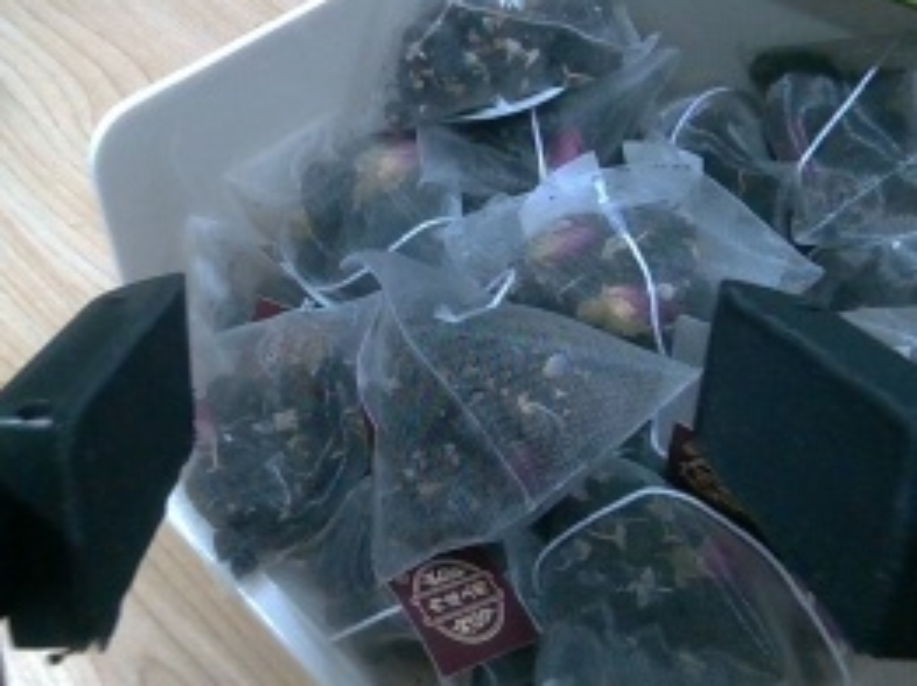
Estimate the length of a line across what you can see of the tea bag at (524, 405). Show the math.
Physical size ≈ 4.5 cm
Opposite edges: (371, 415), (671, 397)
Apparent size = √((671 − 371)² + (415 − 397)²) = 301 px
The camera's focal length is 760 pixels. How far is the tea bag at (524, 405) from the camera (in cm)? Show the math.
Distance = focal length × physical size / apparent size = 760 × 4.5 / 301 = 11.4 cm
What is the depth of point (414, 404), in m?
0.12
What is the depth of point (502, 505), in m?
0.12
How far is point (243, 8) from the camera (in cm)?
35.8
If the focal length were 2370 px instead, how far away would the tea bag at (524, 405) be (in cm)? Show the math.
Distance = focal length × physical size / apparent size = 2370 × 4.5 / 301 = 35.4 cm
